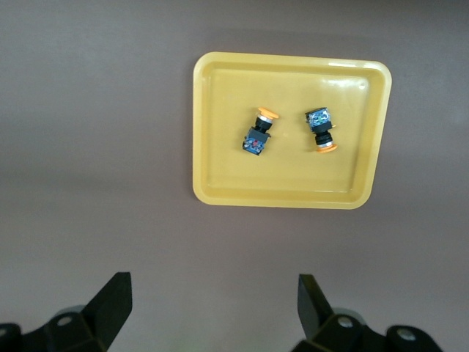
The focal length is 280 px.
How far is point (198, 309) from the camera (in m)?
0.629
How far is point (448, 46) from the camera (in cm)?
48.7
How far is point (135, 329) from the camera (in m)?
0.641
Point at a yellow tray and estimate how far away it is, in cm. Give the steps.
Position in the image: (290, 176)
Edge pixels: (193, 127), (381, 135)
Span in the image = √((381 − 193)² + (135 − 127)²) = 188 px
Real span ≈ 33.7 cm
Distance from the camera = focal length × real span ÷ span in the image = 280 × 33.7 ÷ 188 = 50.2 cm
